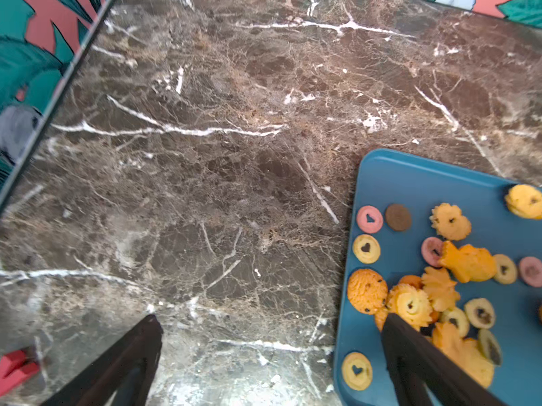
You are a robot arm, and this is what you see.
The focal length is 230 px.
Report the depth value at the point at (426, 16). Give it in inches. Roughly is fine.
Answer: 15 inches
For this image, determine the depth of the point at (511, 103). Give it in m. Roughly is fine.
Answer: 0.34 meters
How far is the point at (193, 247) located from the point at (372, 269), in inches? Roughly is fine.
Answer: 8 inches
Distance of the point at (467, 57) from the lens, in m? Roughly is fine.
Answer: 0.35 meters
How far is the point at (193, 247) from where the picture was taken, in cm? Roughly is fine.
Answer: 25 centimeters
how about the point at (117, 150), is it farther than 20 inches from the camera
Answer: No
